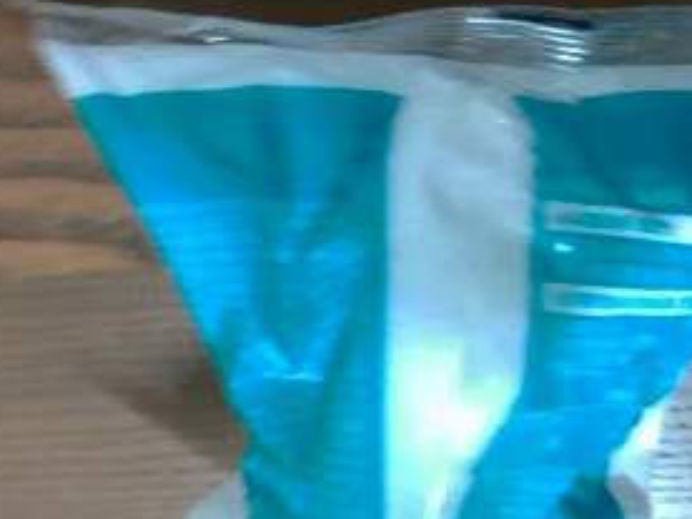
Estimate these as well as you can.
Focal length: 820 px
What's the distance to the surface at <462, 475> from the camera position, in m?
0.118m
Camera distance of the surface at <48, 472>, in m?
0.190m
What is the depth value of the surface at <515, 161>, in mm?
113mm
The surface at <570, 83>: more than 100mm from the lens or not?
Yes
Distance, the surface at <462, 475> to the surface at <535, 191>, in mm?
43mm
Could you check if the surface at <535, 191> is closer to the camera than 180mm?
Yes
